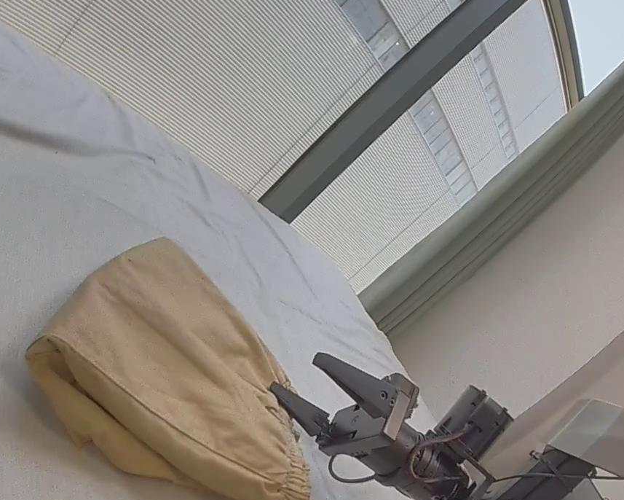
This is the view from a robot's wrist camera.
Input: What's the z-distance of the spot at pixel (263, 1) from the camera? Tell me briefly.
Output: Approximately 1128 mm.
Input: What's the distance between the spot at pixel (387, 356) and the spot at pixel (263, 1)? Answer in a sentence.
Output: I'd say 1188 mm.
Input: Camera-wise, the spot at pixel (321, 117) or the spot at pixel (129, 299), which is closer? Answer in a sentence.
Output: The spot at pixel (129, 299) is in front.
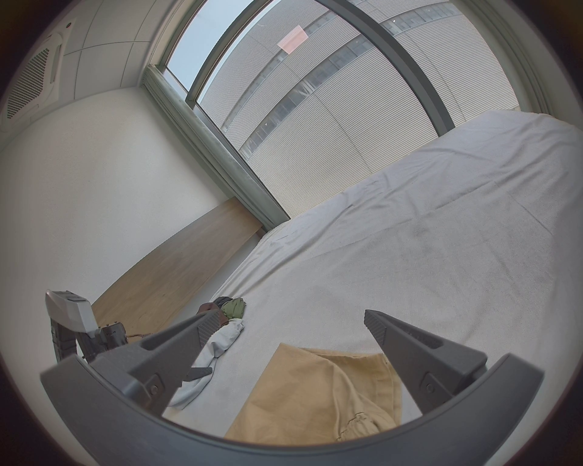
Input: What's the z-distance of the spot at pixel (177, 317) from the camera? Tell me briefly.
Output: Approximately 742 mm.
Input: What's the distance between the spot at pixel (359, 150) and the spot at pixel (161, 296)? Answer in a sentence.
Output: I'd say 1569 mm.
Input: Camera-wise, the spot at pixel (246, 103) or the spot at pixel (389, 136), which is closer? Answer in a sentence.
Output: The spot at pixel (389, 136) is in front.
